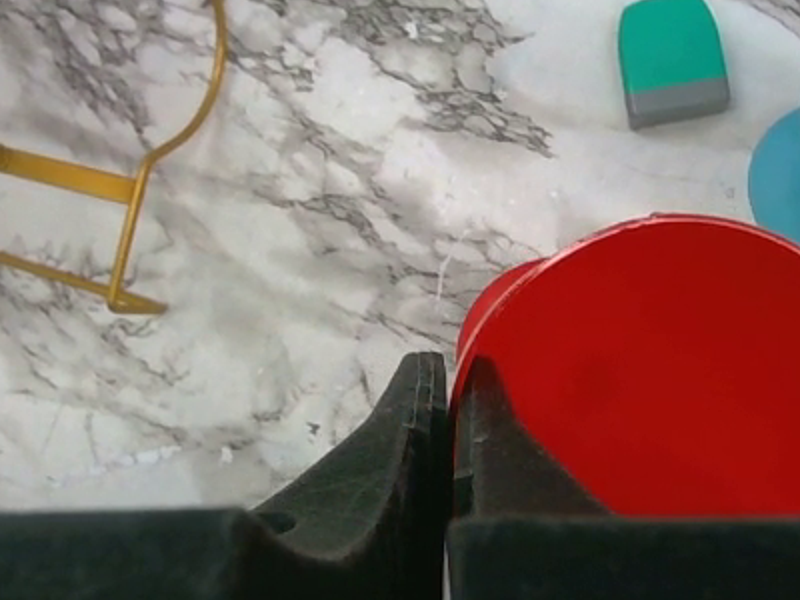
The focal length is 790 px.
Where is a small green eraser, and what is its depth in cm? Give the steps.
Position in the image: (669, 39)
Edge pixels: (620, 67), (720, 48)
Span in pixels = √((720 - 620)² + (67 - 48)²) = 102 px
Real span ≈ 4.2 cm
Distance from the camera = focal length · real span / span in pixels = 790 · 4.2 / 102 = 32.5 cm
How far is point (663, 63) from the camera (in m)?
0.333
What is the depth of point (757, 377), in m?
0.163
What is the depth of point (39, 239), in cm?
40.5
